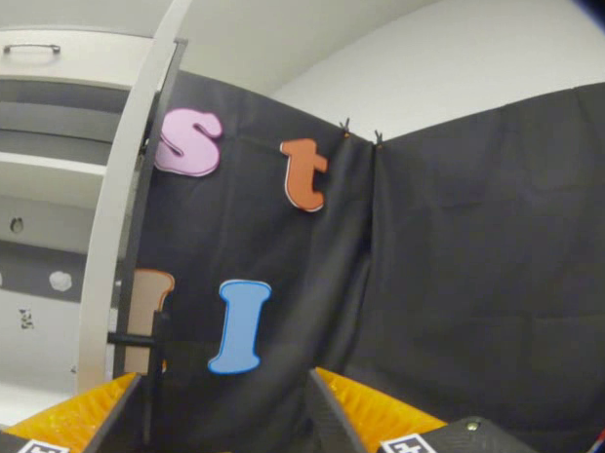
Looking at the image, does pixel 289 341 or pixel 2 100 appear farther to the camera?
pixel 289 341

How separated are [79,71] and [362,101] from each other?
1.359 metres

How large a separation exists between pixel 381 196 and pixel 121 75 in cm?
90.5

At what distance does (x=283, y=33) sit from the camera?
1.576 metres

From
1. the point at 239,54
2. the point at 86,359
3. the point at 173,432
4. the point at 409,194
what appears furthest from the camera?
the point at 239,54

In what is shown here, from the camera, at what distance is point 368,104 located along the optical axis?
55.70 inches

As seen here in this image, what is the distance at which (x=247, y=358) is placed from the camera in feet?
2.628

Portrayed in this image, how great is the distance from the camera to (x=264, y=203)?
877 millimetres

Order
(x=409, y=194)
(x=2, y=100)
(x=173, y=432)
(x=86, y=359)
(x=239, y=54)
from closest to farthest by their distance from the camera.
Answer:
(x=86, y=359)
(x=2, y=100)
(x=173, y=432)
(x=409, y=194)
(x=239, y=54)

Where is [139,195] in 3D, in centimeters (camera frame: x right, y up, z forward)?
(-20.3, 4.8, 35.4)

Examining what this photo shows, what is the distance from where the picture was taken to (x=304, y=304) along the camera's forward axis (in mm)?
898

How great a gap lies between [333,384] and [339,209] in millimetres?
891

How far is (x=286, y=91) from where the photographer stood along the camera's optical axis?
2.035 metres

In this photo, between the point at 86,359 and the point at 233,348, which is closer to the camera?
the point at 86,359

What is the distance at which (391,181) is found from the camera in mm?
1068

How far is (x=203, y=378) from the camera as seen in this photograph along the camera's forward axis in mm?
728

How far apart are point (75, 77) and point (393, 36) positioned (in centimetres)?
167.7

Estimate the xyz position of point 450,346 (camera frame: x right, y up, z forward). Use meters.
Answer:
(0.426, -0.348, 0.733)

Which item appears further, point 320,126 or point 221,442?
point 320,126

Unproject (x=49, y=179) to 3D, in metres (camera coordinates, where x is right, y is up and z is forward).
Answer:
(-0.359, 0.088, 0.341)

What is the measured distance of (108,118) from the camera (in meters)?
0.446

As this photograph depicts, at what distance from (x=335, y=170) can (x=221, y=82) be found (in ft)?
1.636

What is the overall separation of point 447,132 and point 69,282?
3.853 ft
